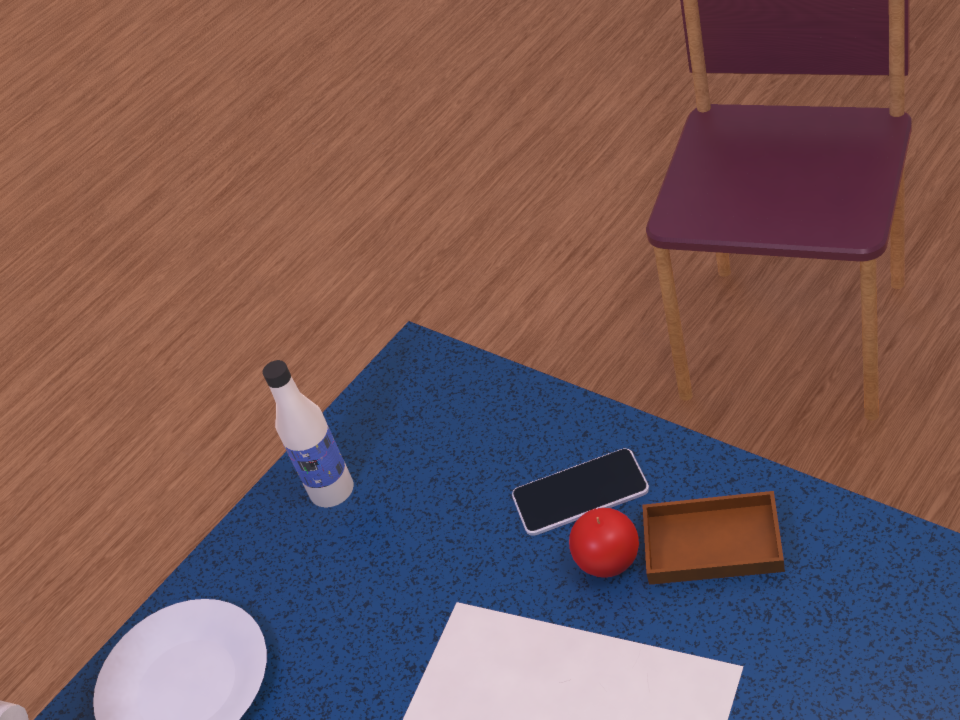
<question>Guess how far the tray is from the lens.</question>
<answer>around 1.58 m</answer>
<question>Guess how far the plate is from the lens.</question>
<answer>around 1.62 m</answer>
<question>Guess how far the bottle is from the lens.</question>
<answer>around 1.66 m</answer>
<question>Guess how far the phone is from the lens.</question>
<answer>around 1.66 m</answer>
<question>More than 0.02 m wide: is that true of the bottle? Yes or no?</question>
<answer>yes</answer>
<question>Work out how long the tray is.</question>
<answer>around 0.16 m</answer>
